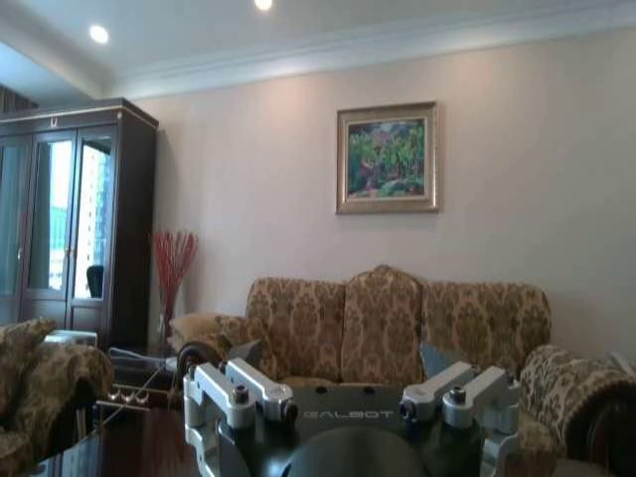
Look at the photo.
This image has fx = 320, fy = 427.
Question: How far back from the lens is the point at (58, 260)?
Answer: 2.82 m

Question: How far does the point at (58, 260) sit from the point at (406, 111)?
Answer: 3.15 m

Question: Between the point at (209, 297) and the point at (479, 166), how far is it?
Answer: 2.36 m

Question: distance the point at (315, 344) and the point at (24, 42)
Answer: 3.04 m

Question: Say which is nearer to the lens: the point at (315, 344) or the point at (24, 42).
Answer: the point at (315, 344)

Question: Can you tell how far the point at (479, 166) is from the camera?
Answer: 2.41 m

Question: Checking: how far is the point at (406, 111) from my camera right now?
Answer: 2.55 m

